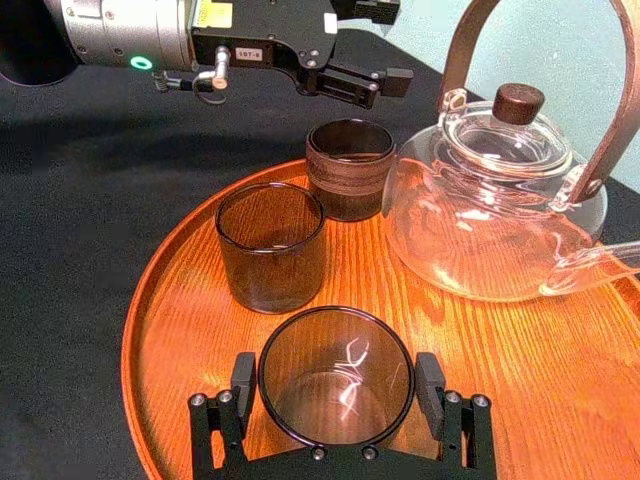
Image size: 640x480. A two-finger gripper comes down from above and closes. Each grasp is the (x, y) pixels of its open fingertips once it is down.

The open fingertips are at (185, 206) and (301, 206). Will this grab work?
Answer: No

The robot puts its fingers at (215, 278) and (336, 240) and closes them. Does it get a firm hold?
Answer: Yes

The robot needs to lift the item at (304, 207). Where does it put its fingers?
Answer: [[205, 256], [340, 241]]

